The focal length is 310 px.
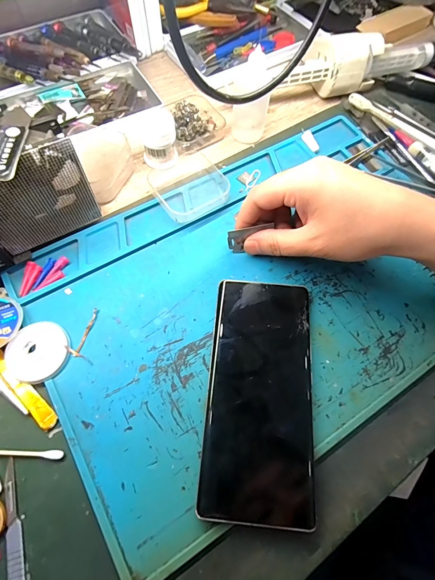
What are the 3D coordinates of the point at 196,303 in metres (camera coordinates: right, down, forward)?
(-0.017, 0.011, 0.251)

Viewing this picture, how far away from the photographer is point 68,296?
0.815 ft

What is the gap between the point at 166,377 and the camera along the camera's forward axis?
0.740 ft

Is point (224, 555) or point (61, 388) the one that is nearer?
point (224, 555)

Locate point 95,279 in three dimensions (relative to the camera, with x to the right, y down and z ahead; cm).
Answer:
(-10.3, -0.9, 25.8)

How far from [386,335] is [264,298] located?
102 millimetres

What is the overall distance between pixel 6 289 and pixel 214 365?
0.176 m

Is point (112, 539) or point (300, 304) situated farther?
point (300, 304)

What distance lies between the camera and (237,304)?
0.242 metres

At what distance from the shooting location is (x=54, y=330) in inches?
9.12

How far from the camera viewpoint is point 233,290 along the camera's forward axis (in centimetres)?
24.7

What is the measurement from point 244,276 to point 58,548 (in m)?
0.219

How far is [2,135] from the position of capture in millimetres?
195

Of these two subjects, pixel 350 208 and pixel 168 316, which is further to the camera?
pixel 168 316

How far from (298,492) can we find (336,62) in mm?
403

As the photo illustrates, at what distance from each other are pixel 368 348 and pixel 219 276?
0.429 ft

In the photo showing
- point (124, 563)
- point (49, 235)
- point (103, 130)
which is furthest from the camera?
point (103, 130)

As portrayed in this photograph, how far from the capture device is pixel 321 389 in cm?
22.7

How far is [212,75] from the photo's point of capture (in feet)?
1.218

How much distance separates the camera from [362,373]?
0.232 metres

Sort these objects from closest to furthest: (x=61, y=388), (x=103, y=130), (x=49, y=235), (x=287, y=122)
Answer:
(x=61, y=388) < (x=49, y=235) < (x=103, y=130) < (x=287, y=122)

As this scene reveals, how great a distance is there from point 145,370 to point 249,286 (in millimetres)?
103

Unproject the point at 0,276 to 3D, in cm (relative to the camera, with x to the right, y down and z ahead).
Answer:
(-17.8, -1.1, 25.2)
